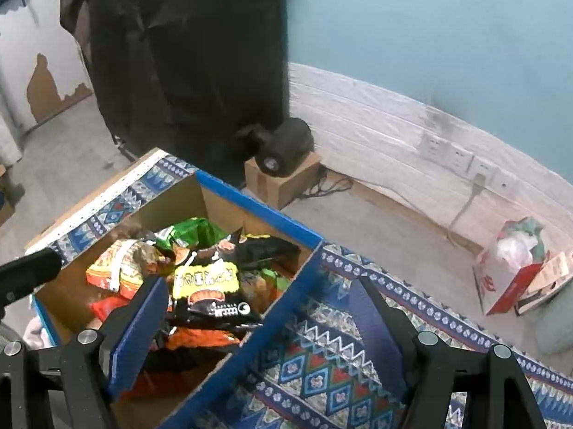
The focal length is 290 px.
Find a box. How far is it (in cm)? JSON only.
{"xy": [275, 192], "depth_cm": 94.3}
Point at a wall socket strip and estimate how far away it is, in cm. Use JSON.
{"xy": [444, 152], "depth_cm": 70.2}
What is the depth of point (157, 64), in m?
0.567
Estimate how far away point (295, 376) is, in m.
0.288
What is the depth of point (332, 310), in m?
0.348
